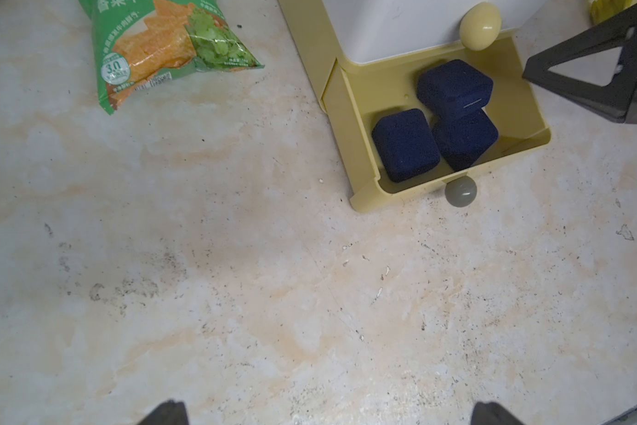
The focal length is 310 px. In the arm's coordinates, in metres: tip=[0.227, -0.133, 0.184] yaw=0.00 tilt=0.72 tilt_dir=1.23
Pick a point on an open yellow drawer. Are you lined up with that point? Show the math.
Open yellow drawer: at (349, 134)
Going straight down, the gripper lands at: (262, 342)
Error right in the picture ~ 0.064 m
Error up in the picture ~ 0.162 m
Picture right, in the arm's axes = (cos(yaw), sin(yaw)) = (cos(0.00), sin(0.00)) = (1.000, 0.000)
Picture up, in the arm's axes = (-sin(yaw), cos(yaw)) = (0.000, 1.000)
Move = error right * picture right + error up * picture up = 0.064 * (1.000, 0.000) + 0.162 * (0.000, 1.000) = (0.064, 0.162) m
Target = tip + move = (0.227, -0.133) + (0.064, 0.162) = (0.291, 0.029) m
Length of the move = sqrt(0.064**2 + 0.162**2) = 0.174 m
Lined up (within 0.02 m)? 0.174 >= 0.02, so no
